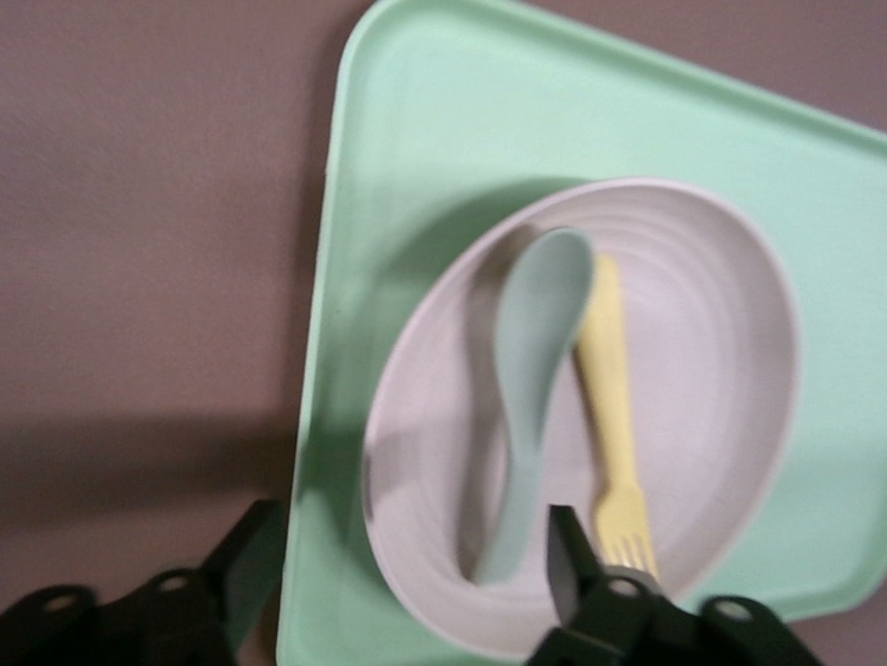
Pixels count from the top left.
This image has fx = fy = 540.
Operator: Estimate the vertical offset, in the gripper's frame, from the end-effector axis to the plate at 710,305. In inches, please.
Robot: up: 2.8 in
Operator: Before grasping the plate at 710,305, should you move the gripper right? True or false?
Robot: true
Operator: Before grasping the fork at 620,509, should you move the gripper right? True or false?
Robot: true
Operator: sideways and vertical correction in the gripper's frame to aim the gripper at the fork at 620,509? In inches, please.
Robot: right: 3.4 in; down: 0.8 in
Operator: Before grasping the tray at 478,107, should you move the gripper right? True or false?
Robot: true
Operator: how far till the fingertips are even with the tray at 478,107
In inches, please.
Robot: roughly 1.3 in
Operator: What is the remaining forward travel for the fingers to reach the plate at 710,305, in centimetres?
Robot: roughly 7.3 cm
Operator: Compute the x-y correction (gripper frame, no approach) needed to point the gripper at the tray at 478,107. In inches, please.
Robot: right: 0.8 in; up: 5.5 in
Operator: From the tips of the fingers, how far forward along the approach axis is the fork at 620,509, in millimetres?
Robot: roughly 73 mm
